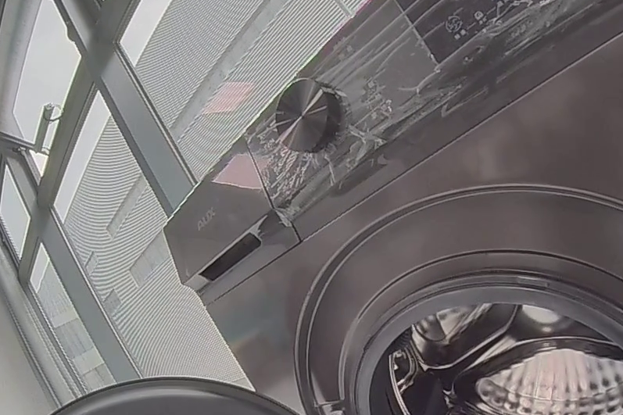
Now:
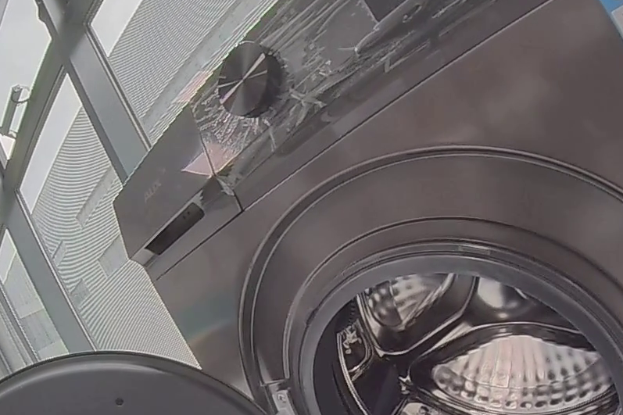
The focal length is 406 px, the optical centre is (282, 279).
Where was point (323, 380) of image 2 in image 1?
[377, 401]
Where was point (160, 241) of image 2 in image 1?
[215, 268]
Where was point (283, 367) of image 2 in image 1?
[338, 389]
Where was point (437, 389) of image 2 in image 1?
[481, 402]
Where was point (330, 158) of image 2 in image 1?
[389, 193]
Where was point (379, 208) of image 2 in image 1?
[437, 240]
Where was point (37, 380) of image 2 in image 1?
[100, 406]
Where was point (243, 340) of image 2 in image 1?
[298, 363]
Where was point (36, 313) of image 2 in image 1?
[70, 322]
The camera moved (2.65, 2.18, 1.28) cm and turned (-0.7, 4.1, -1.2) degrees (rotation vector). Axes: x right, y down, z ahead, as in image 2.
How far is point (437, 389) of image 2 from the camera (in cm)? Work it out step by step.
Same point in image 1: (481, 402)
Lens distortion: too large to triangulate
Depth by eye ≈ 65.9 cm
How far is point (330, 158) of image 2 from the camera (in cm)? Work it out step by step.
Same point in image 1: (389, 193)
Lens distortion: small
With the camera's turn undone = (389, 193) rotated by (0.7, -4.1, 1.2) degrees = (360, 191)
Shift in y = 191 - 158 = 33 px
Pixels from centre = 191 - 279 = -88 px
Depth = (focal length · move down - pixels from centre · move ahead) / shift = (406 · 2.18 - (-88) · 1.28) / 33 = (885.08 - (-112.64)) / 33 = 997.72 / 33 = 30.2 cm
